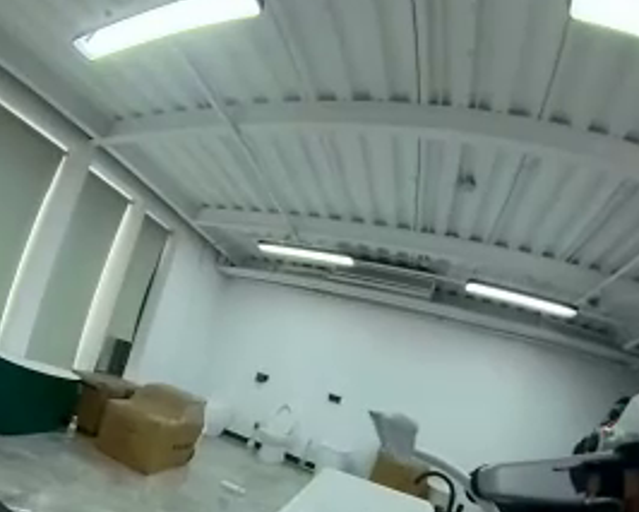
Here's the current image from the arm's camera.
- distance from pixel (x=411, y=186) to pixel (x=409, y=376) (m)?
- Around 2.51 meters
- What is the Euclidean distance between pixel (x=282, y=58) and pixel (x=520, y=275) (m)?
- Around 3.22 meters
- What distance is pixel (x=462, y=354) from the camera at (m)?
- Around 4.59 meters
- distance from camera to pixel (x=39, y=474) (m)?
- Around 1.48 meters
- From where this photo was taken, how far away is pixel (x=411, y=186) (m)?
- Around 3.29 meters
